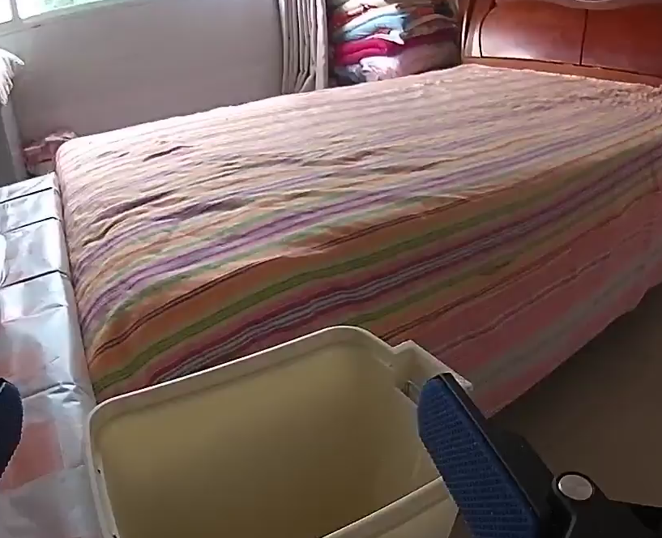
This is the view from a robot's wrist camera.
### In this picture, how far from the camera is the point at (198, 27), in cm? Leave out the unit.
266.9

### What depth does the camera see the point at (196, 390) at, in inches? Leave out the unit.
13.0

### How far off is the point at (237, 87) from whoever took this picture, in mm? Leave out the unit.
2908

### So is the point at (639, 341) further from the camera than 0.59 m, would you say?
yes

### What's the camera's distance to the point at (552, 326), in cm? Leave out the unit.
78.1

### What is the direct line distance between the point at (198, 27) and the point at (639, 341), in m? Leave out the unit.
2.759

